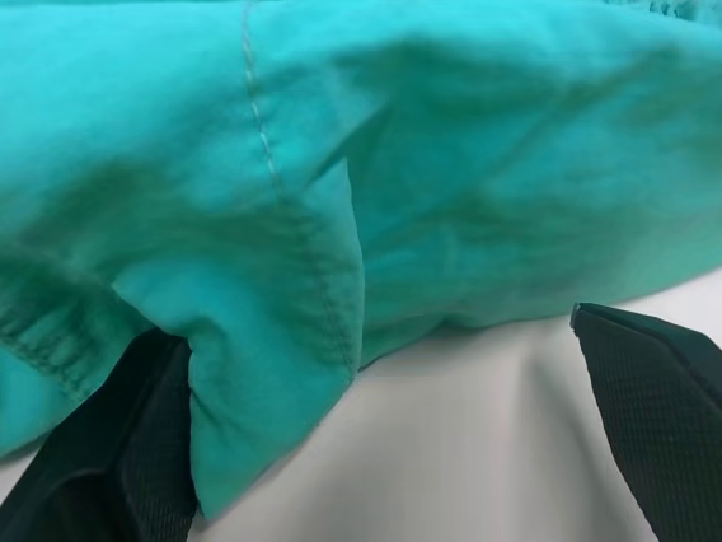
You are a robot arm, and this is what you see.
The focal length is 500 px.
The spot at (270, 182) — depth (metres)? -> Close to 0.060m.
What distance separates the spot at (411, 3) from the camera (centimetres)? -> Close to 6.6cm.
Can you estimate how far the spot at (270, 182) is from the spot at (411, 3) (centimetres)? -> Roughly 3.1cm in a straight line.
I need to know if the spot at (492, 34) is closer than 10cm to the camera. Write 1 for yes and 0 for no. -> 1
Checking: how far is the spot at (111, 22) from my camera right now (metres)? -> Depth: 0.061m.
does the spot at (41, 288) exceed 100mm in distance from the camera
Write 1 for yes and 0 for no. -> 0
